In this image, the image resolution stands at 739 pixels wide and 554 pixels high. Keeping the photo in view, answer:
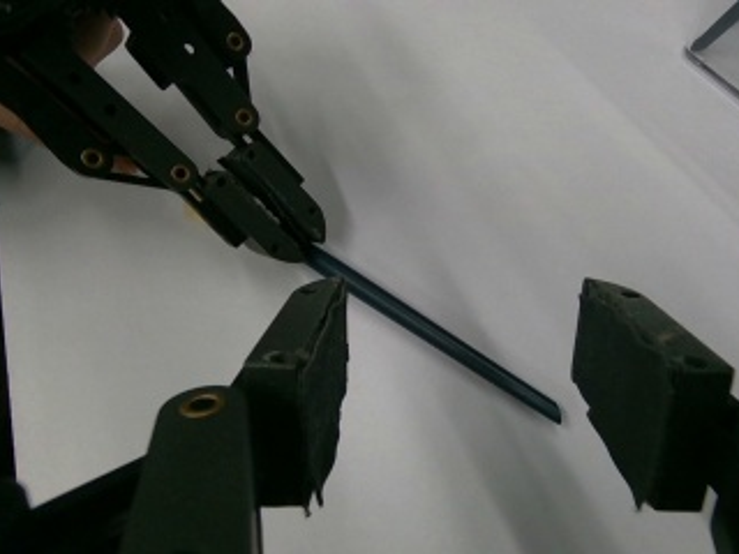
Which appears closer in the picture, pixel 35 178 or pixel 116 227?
pixel 116 227

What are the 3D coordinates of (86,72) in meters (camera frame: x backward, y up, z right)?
(-0.141, 0.055, -0.075)

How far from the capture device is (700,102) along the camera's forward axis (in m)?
0.177

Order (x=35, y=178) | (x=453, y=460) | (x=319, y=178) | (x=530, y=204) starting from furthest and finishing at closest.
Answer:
1. (x=35, y=178)
2. (x=319, y=178)
3. (x=530, y=204)
4. (x=453, y=460)

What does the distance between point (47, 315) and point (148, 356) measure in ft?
0.180

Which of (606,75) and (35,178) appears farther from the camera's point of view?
(35,178)

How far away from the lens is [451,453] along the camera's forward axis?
0.471 feet

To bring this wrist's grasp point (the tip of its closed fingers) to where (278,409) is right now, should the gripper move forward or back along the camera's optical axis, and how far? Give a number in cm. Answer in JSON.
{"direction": "back", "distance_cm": 4.1}

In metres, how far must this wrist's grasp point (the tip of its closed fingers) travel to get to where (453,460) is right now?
0.056

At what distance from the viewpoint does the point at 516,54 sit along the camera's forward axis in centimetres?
21.2

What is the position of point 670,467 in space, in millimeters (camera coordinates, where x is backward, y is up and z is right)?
(-67, -27, 42)

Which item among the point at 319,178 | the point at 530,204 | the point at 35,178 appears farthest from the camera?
the point at 35,178

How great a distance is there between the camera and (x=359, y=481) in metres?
0.147

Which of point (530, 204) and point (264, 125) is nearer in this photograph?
point (530, 204)

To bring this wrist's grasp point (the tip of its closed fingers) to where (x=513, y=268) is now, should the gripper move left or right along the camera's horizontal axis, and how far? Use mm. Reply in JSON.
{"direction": "right", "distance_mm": 30}

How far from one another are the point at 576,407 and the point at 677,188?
0.086 m

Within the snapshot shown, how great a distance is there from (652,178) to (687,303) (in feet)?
0.159

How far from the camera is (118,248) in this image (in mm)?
218

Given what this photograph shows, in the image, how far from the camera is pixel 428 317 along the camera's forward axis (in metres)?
0.166

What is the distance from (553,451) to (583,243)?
69mm

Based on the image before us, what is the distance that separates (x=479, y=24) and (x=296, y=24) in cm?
9.6

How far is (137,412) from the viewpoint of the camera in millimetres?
178

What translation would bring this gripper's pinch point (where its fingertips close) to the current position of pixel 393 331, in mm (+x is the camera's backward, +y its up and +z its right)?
(-56, -11, -10)

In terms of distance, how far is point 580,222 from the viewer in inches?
6.57

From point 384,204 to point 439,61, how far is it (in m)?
0.079

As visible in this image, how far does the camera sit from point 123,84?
274mm

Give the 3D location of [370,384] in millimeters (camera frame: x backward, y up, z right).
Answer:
(-160, -34, 1)
